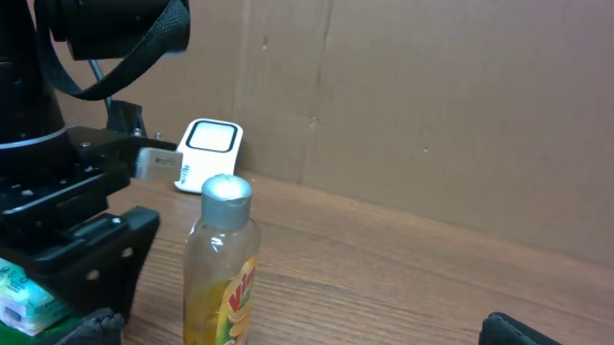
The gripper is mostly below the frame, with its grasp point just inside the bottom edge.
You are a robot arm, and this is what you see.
1. How much does the wrist need to advance for the fingertips to be even with the yellow bottle? A rough figure will do. Say it as you would aloud.
Eleven centimetres.
2. Sideways move to line up with the yellow bottle, please. A rough figure will do. Say it as you would aloud.
Six centimetres to the left.
3. What distance along the pointing axis separates the jaws from the plastic-wrapped packet? A rough figure will do. Say it as you would aloud.
Seven centimetres.
